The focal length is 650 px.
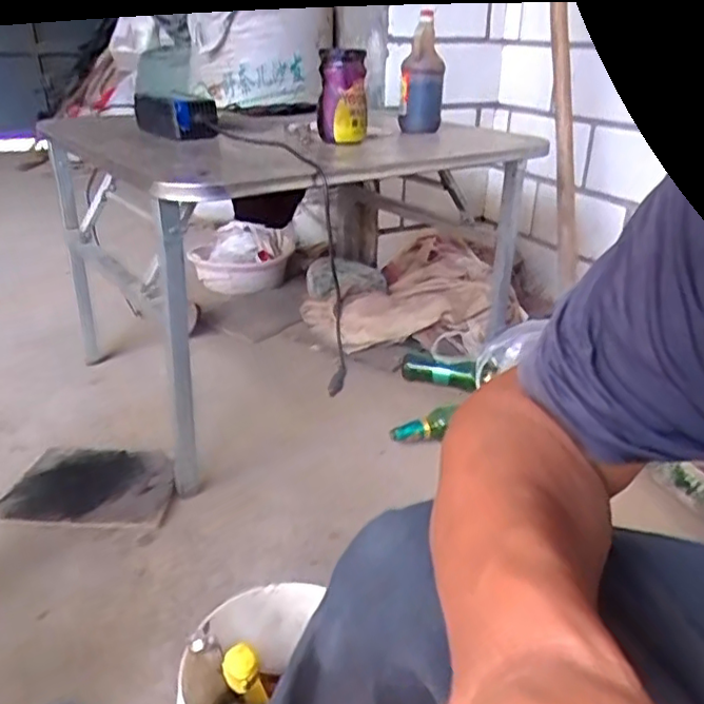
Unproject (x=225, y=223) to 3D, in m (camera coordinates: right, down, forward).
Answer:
(-0.411, -0.414, 2.110)

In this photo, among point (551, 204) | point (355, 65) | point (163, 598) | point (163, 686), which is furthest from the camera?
point (551, 204)

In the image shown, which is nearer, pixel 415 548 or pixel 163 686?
pixel 415 548

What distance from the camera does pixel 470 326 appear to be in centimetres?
149.3

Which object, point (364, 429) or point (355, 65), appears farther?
point (364, 429)

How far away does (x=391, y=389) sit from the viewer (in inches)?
57.60

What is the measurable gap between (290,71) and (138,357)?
104.5 cm

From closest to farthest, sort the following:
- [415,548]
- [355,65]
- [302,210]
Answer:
1. [415,548]
2. [355,65]
3. [302,210]

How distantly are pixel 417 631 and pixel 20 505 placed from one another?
952 mm

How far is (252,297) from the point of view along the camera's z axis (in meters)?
1.874

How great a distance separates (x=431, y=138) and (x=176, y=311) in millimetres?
579

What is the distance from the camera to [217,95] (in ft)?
6.650

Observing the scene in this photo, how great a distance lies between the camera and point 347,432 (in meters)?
1.337

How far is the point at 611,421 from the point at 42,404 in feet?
4.556

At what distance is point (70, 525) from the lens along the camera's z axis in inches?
41.45

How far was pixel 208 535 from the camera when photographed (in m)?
1.041

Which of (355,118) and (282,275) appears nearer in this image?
(355,118)

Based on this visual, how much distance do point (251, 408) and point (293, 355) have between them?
0.272m

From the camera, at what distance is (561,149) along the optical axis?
131.6 centimetres

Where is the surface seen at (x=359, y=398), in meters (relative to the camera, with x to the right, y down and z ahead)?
(0.017, 0.103, 1.435)

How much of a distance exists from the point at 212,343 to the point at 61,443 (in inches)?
18.11

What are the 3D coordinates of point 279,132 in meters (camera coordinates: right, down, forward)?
(-0.133, -0.406, 1.206)

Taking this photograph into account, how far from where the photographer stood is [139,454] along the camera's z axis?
47.79 inches
